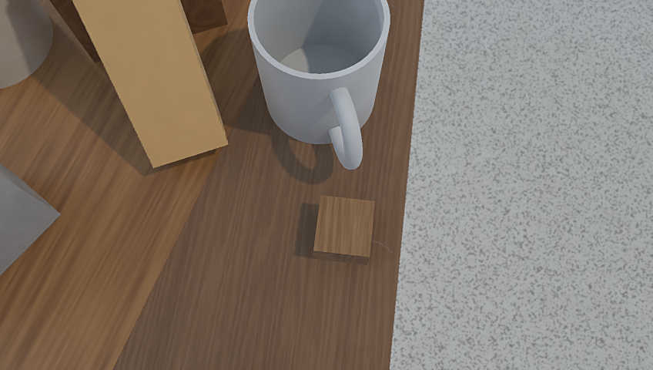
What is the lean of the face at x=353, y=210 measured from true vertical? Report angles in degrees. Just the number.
90
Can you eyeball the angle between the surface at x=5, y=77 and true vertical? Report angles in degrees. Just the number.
1
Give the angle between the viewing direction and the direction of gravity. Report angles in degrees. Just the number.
19
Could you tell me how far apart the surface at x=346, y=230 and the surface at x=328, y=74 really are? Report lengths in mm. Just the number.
90
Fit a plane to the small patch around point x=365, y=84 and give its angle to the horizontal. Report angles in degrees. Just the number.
89
